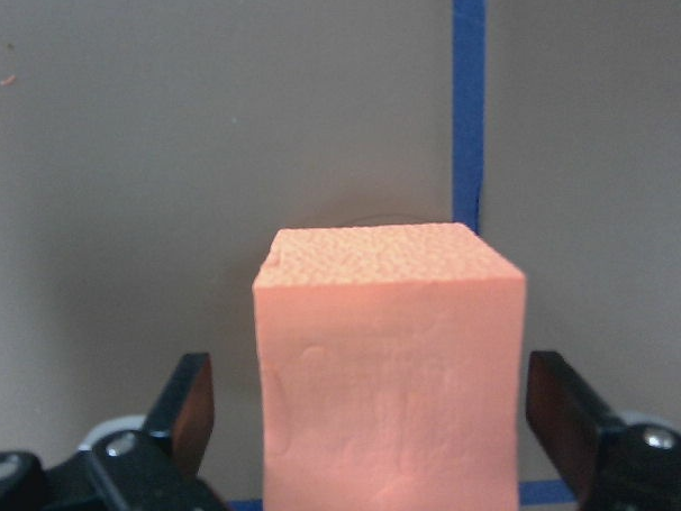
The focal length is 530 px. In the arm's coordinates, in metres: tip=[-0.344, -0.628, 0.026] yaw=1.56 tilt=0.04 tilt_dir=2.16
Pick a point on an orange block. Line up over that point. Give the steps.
Orange block: at (389, 365)
Going straight down, the gripper lands at: (368, 367)
Offset right in the image ≈ 0.002 m
Offset up in the image ≈ 0.017 m
Image right, in the arm's axes = (cos(yaw), sin(yaw)) = (cos(1.56), sin(1.56)) = (0.011, 1.000)
Image up, in the arm's axes = (-sin(yaw), cos(yaw)) = (-1.000, 0.011)
Move = offset right · image right + offset up · image up = 0.002 · (0.011, 1.000) + 0.017 · (-1.000, 0.011) = (-0.017, 0.002) m
New position = tip + move = (-0.344, -0.628) + (-0.017, 0.002) = (-0.361, -0.626) m
Length of the move = √((-0.017)² + 0.002²) = 0.017 m
Already lined up (within 0.02 m)? 0.017 < 0.02, so yes
